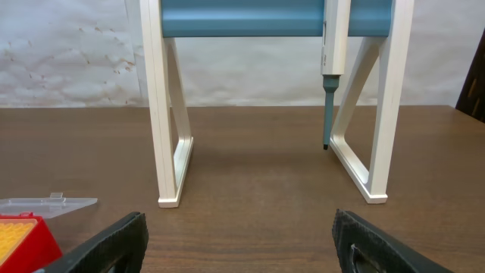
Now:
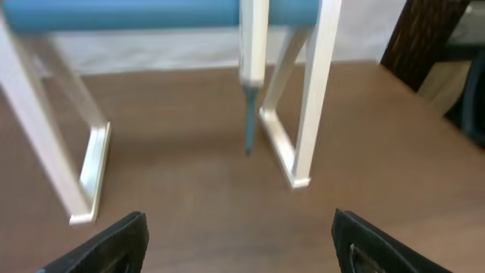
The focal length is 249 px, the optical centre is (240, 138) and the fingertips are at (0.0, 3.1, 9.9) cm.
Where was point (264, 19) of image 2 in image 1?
[346, 16]
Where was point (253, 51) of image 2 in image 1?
[335, 47]
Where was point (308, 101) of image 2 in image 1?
[383, 107]
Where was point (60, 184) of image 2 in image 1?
[160, 168]
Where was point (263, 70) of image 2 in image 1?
[344, 66]
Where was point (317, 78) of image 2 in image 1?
[392, 82]
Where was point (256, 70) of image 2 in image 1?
[339, 64]
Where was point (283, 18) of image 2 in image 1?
[359, 28]
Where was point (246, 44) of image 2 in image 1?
[330, 43]
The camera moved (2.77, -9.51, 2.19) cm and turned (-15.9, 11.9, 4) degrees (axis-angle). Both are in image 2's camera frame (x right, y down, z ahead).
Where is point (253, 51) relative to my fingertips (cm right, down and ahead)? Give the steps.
Match in image 1: (335, 47)
Lens distortion: small
Corrected for the turn = (335, 47) rotated by (15.9, -11.9, -4) degrees = (280, -40)
Disparity in y = -40 - 51 = -91 px
Pixels from centre = -40 - 138 = -178 px
Depth = (focal length * move down - pixels from centre * move ahead) / disparity = (249 * (-9.51) - (-178) * 2.19) / (-91) = (-2367.99 - (-389.82)) / (-91) = -1978.17 / (-91) = 21.7 cm
Right of the camera = (x - centre x) * depth / focal length = (253 - 240) * 21.7 / 249 = 1.1 cm
Down from the camera = (y - centre y) * depth / focal length = (51 - 138) * 21.7 / 249 = -7.6 cm
Offset = (right, down, depth) - fingertips = (1.1, -7.6, 21.7) - (0.0, 3.1, 9.9) = (1.1, -10.7, 11.8) cm
Between the fingers? no
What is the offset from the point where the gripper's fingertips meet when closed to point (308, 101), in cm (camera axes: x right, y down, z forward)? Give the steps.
Match in image 1: (383, 107)
Lens distortion: small
Corrected for the turn = (383, 107) rotated by (15.9, -11.9, -4) degrees = (324, 30)
Disparity in y = 30 - 101 = -71 px
Pixels from centre = 30 - 138 = -108 px
Depth = (focal length * move down - pixels from centre * move ahead) / disparity = (249 * (-9.51) - (-108) * 2.19) / (-71) = (-2367.99 - (-236.52)) / (-71) = -2131.47 / (-71) = 30.0 cm
Right of the camera = (x - centre x) * depth / focal length = (308 - 240) * 30.0 / 249 = 8.2 cm
Down from the camera = (y - centre y) * depth / focal length = (101 - 138) * 30.0 / 249 = -4.5 cm
Offset = (right, down, depth) - fingertips = (8.2, -4.5, 30.0) - (0.0, 3.1, 9.9) = (8.2, -7.6, 20.1) cm
Between the fingers? no
